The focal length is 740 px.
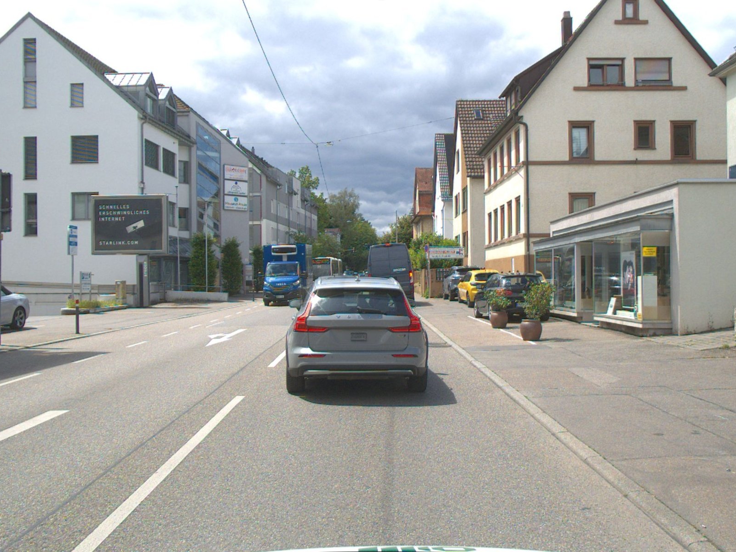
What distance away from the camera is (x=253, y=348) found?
15.5m

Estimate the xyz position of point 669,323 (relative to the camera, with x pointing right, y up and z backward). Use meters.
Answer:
(6.45, -0.98, -15.83)

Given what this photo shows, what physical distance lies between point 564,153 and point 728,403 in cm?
2370

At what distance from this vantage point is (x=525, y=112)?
30.8 metres

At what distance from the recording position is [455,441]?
689 centimetres

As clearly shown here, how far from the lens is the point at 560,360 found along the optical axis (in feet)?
41.9

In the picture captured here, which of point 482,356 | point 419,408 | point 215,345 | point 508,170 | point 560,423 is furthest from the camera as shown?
point 508,170

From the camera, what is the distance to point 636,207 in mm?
18015

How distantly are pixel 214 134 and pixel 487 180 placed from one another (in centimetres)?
2340

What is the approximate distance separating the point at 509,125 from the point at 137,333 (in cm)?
1877

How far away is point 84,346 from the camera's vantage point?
17524mm

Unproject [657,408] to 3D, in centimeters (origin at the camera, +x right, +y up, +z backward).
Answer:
(319, -139, -815)

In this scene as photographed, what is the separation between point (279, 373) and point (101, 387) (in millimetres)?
2615

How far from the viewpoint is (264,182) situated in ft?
257

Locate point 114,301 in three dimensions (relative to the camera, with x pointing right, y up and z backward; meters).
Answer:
(-12.51, -1.19, -36.86)

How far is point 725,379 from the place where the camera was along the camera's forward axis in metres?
10.0

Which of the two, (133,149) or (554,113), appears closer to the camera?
(554,113)

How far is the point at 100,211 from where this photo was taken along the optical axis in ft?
123

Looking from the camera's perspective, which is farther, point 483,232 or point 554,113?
point 483,232

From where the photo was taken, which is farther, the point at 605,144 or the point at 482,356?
the point at 605,144

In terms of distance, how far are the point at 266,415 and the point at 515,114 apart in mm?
24907

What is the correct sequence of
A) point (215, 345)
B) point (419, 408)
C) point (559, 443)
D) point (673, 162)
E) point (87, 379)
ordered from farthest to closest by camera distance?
point (673, 162)
point (215, 345)
point (87, 379)
point (419, 408)
point (559, 443)

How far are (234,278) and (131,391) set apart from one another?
4257 centimetres
